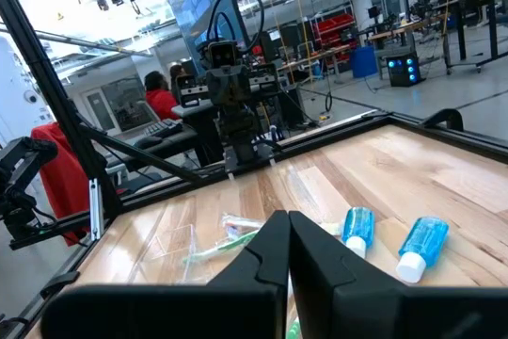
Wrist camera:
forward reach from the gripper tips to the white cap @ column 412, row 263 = 154 millimeters
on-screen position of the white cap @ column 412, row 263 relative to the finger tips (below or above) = below
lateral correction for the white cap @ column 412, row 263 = right
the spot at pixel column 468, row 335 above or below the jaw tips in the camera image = below
